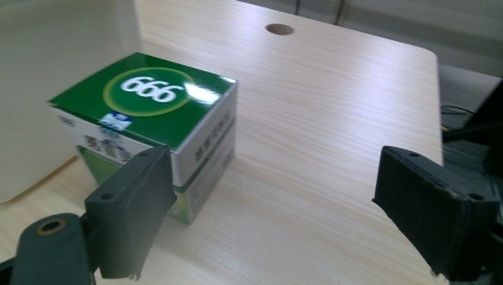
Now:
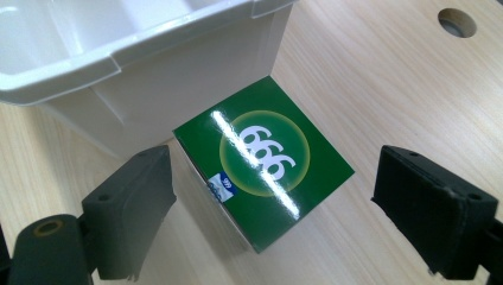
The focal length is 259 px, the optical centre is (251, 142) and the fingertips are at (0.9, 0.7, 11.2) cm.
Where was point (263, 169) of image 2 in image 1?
[153, 98]
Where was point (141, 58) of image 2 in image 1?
out of view
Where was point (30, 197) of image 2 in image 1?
out of view
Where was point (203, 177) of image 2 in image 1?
[91, 121]
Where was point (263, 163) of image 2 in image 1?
[152, 95]
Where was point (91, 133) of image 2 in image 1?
out of view
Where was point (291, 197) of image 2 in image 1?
[192, 105]
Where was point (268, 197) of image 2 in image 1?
[169, 112]
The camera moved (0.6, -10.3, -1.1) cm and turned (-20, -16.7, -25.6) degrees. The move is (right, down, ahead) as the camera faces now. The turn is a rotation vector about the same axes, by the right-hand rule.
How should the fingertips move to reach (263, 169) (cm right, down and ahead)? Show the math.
Match in image 1: (153, 98)
Lens distortion: small
With the camera's turn undone = (153, 98) rotated by (20, 16.7, 25.6) degrees = (275, -24)
Disparity in y = -24 - 169 = -193 px
Pixels from centre = -24 - 142 = -166 px
Depth = (focal length * move down - pixels from centre * move ahead) / disparity = (259 * (-10.3) - (-166) * (-1.1)) / (-193) = (-2667.7 - 182.6) / (-193) = -2850.3 / (-193) = 14.8 cm
Right of the camera = (x - centre x) * depth / focal length = (263 - 251) * 14.8 / 259 = 0.7 cm
Down from the camera = (y - centre y) * depth / focal length = (169 - 142) * 14.8 / 259 = 1.5 cm
From the fingertips = (right, down, depth) - fingertips = (0.7, 1.5, 14.8) - (0.9, 0.7, 11.2) = (-0.2, 0.8, 3.6) cm
Between the fingers? no
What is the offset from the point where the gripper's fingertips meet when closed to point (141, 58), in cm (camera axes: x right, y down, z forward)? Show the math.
Match in image 1: out of view, so can't triangulate
Depth: about 12.1 cm
Right of the camera = (x - centre x) * depth / focal length = (141 - 251) * 12.1 / 259 = -5.1 cm
Down from the camera = (y - centre y) * depth / focal length = (58 - 142) * 12.1 / 259 = -3.9 cm
From the fingertips = (right, down, depth) - fingertips = (-5.1, -3.9, 12.1) - (0.9, 0.7, 11.2) = (-6.0, -4.6, 0.9) cm
Between the fingers? no
